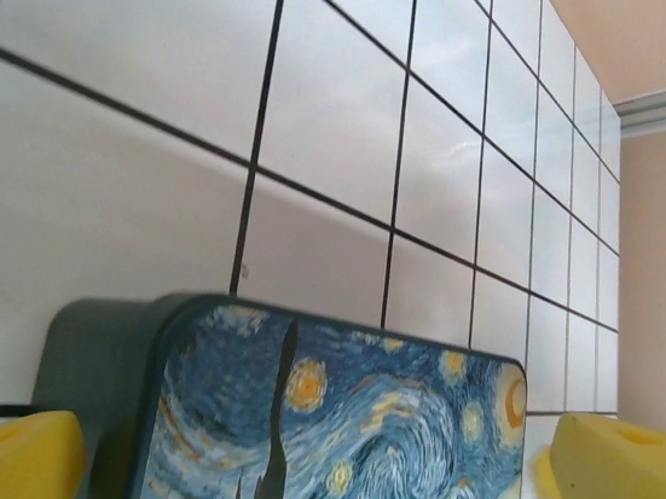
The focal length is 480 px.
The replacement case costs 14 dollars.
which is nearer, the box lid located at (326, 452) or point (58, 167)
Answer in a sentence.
That would be the box lid located at (326, 452).
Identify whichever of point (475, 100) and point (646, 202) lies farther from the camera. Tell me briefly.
Point (646, 202), by depth.
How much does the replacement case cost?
The replacement case costs 14 dollars.
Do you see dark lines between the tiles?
Yes, dark grout lines.
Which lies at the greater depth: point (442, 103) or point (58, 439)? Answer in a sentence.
Point (442, 103) is farther.
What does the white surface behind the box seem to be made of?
It seems to be made of glossy ceramic tiles.
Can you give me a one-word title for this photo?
Swirls
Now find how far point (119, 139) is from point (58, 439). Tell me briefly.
roughly 0.106 m
